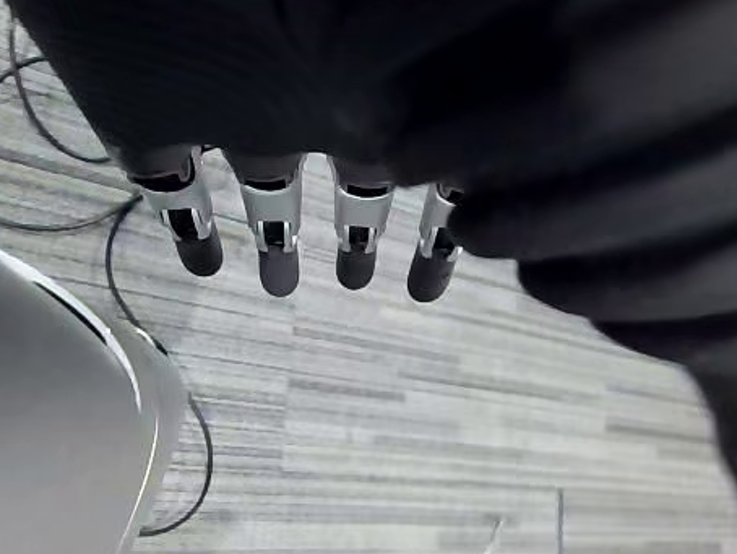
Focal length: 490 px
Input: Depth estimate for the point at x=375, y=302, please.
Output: 27.0 inches
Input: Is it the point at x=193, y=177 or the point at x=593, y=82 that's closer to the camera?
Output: the point at x=593, y=82
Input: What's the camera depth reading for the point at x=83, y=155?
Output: 22.2 inches
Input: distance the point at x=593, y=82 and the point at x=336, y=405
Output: 22.9 inches
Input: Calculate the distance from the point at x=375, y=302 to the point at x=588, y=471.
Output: 18.7 inches
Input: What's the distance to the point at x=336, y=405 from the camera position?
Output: 24.5 inches
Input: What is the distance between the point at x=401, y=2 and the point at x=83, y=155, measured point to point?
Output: 23.1 inches
